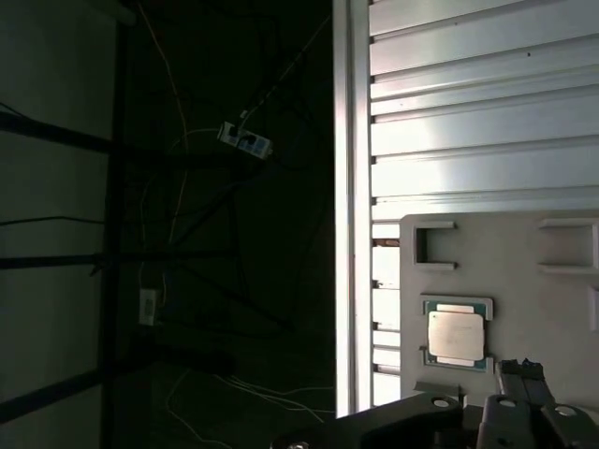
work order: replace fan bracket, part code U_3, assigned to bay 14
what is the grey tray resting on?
the grey tray is on a ridged silver metal surface.

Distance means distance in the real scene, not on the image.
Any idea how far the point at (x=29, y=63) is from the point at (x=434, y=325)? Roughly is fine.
The distance from the point at (x=29, y=63) to the point at (x=434, y=325) is 1.6 m.

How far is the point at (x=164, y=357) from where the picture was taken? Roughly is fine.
The camera is separated from the point at (x=164, y=357) by 1.4 m.

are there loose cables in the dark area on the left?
yes, there are several thin cables running through the dark area.

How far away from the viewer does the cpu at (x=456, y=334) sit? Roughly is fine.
The depth of the cpu at (x=456, y=334) is 0.3 m.

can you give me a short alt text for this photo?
a wrist camera view of a cpu in a grey tray on a ridged metal table, with a dark floor and cables off to the side.

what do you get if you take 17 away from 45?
45 minus 17 is 28.

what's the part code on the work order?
the part code is U_3.

